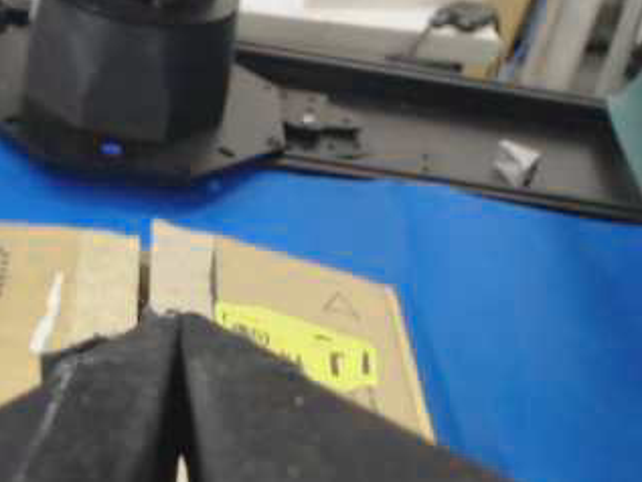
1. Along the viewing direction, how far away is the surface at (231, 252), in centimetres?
49.9
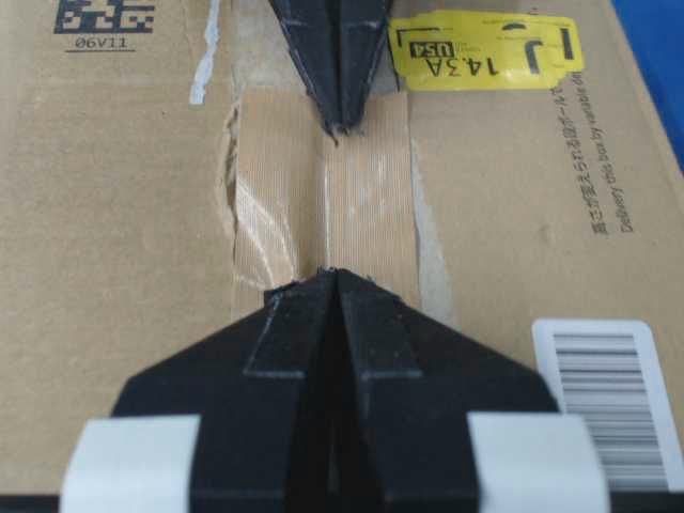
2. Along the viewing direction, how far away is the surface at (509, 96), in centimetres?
21.1
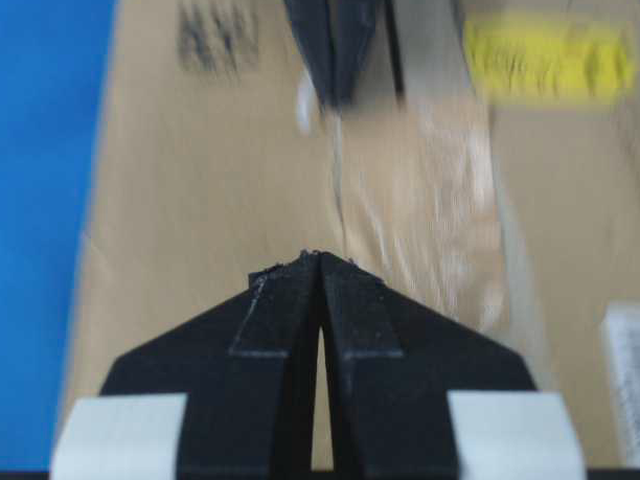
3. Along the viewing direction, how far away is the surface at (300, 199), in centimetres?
21.4
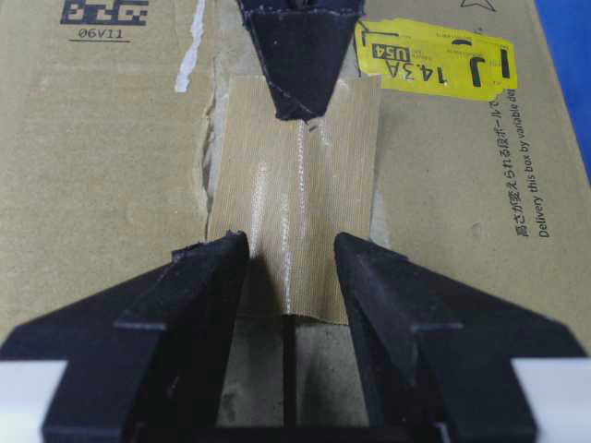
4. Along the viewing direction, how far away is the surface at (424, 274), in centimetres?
12.4
